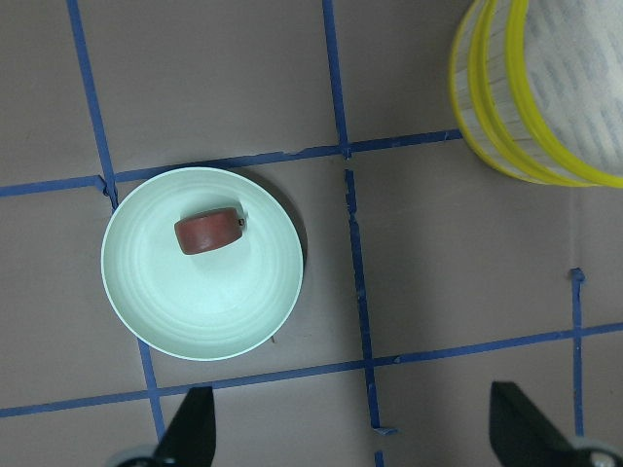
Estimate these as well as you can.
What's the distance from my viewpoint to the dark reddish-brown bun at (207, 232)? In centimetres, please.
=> I'd estimate 42.7 centimetres.
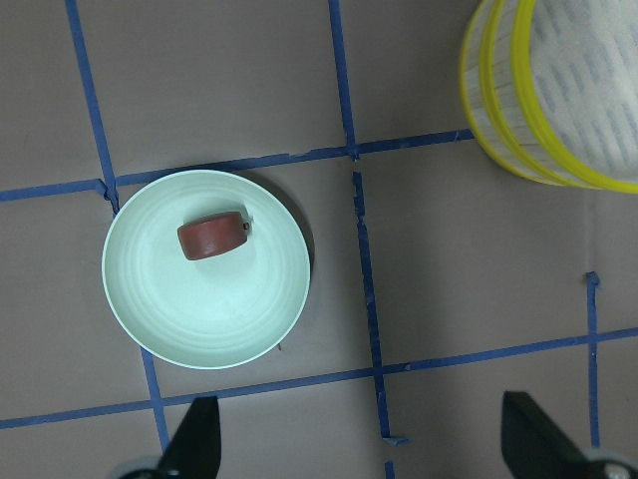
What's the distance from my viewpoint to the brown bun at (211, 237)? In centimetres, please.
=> I'd estimate 42.5 centimetres.
